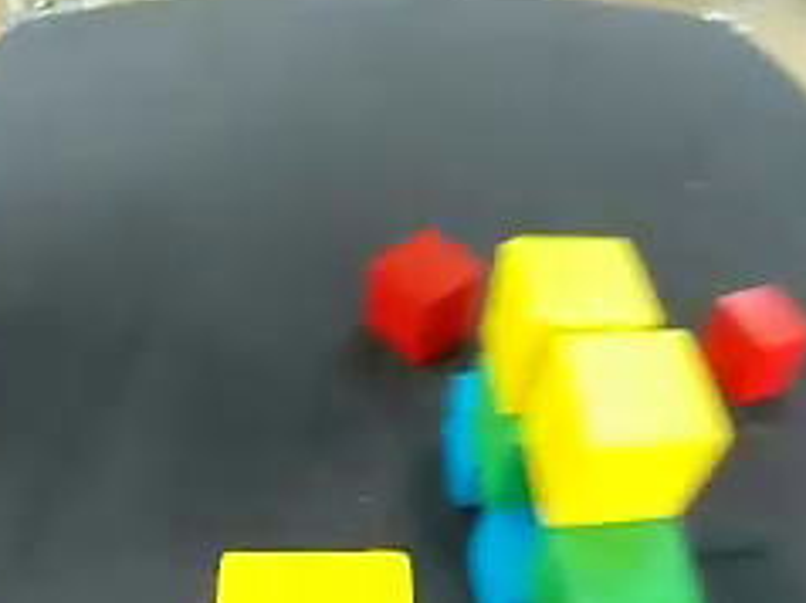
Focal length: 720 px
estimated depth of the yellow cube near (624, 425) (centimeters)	13
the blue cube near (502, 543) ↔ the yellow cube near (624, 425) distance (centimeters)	6
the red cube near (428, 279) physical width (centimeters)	4
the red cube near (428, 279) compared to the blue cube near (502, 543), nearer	blue cube
